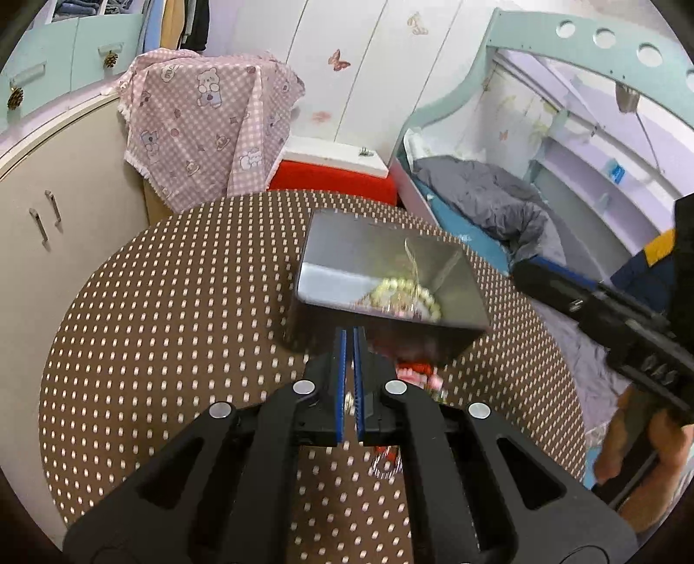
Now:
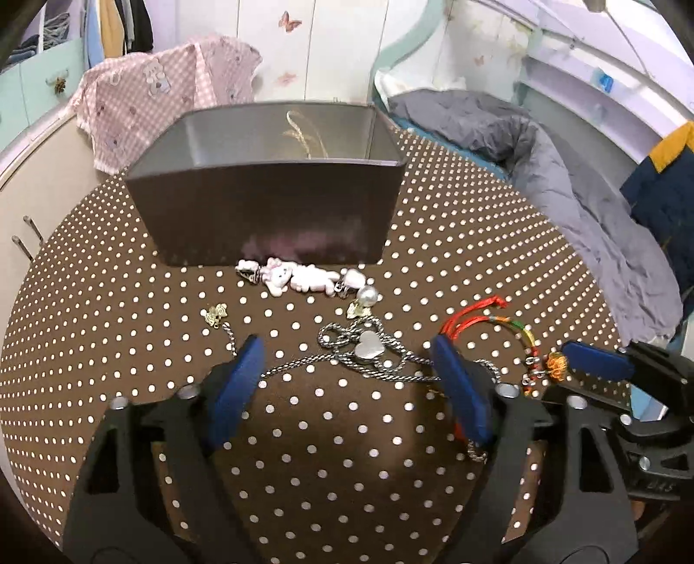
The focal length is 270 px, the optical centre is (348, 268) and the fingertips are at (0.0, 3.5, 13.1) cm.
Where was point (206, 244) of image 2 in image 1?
[326, 340]
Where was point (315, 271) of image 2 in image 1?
[413, 374]
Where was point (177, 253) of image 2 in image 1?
[299, 340]
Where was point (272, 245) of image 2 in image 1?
[382, 351]
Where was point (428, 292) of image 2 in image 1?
[472, 390]
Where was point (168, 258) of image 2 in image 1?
[291, 344]
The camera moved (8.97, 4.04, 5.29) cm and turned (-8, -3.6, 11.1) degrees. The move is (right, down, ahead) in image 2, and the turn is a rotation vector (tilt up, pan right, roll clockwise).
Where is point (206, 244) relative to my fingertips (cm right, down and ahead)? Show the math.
Same point in image 1: (326, 340)
Lens distortion: too large to triangulate
Depth: about 13.2 cm
Right of the camera: about -7.7 cm
Down from the camera: about -1.3 cm
Offset = (right, down, depth) - fingertips = (-7.7, -1.3, 13.2) - (0.0, 3.5, 13.1) = (-7.7, -4.8, 0.1) cm
Between the fingers? no
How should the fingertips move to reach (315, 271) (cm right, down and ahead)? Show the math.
Same point in image 1: (413, 374)
Lens distortion: small
With the camera's turn undone = (413, 374) rotated by (8, 3.6, -11.1) degrees = (444, 319)
Disparity in x = 444 - 315 = 129 px
Pixels from centre = 444 - 348 = 96 px
Depth = (focal length * move right - pixels from centre * move ahead) / disparity = (270 * 8.97 - 96 * 5.29) / 129 = (2421.9 - 507.84) / 129 = 1914.06 / 129 = 14.8 cm
Right of the camera = (x - centre x) * depth / focal length = (315 - 348) * 14.8 / 270 = -1.8 cm
Down from the camera = (y - centre y) * depth / focal length = (271 - 268) * 14.8 / 270 = 0.2 cm
Offset = (right, down, depth) - fingertips = (-1.8, 0.2, 14.8) - (0.0, 3.5, 13.1) = (-1.8, -3.3, 1.7) cm
Between the fingers? no
